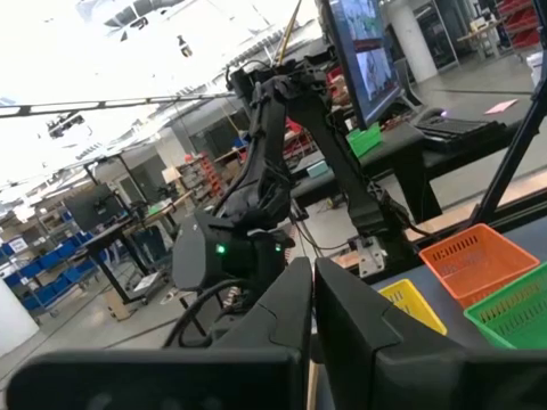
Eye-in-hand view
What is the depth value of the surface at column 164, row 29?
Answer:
4.38 meters
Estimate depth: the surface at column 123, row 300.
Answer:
3.85 meters
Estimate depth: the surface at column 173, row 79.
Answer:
4.54 meters
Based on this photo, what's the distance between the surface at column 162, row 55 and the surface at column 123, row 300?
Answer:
2.87 meters
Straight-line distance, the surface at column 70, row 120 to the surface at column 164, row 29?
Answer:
1.60 meters
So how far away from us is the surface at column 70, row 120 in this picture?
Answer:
4.54 meters
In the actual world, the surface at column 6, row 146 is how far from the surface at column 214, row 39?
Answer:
2.71 meters
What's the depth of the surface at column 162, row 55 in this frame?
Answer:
4.46 meters
